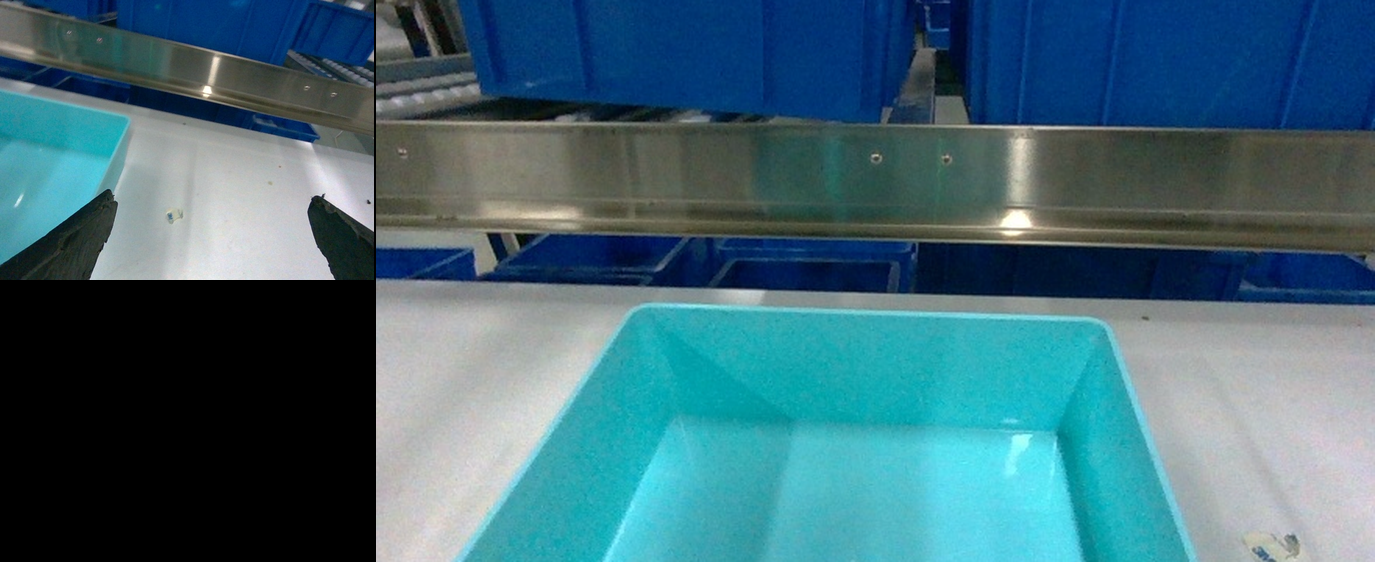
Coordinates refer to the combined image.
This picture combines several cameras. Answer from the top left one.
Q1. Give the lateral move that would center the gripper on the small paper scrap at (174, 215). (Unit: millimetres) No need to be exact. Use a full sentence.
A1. I need to move sideways to line up with the small paper scrap at (174, 215), and the move is 39mm to the left.

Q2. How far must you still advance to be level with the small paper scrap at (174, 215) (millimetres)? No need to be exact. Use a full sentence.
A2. Ignoring sideways offset, the small paper scrap at (174, 215) is ahead of the fingertips along the approach axis by 185mm.

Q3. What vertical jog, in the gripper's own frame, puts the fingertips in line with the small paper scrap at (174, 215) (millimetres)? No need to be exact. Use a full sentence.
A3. On the wrist cam picture, the small paper scrap at (174, 215) is away from where the fingers aim, vertically, by 208mm down.

